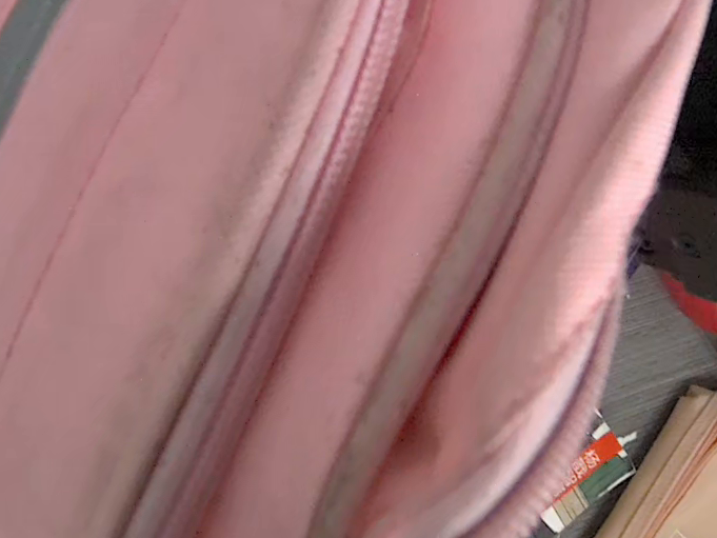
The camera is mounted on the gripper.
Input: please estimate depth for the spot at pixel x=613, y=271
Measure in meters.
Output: 0.083 m.
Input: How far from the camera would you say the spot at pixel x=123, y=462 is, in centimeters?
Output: 9.4 cm.
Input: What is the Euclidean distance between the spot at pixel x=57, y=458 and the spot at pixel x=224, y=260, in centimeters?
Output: 4.0 cm.
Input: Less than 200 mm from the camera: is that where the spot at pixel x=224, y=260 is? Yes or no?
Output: Yes.
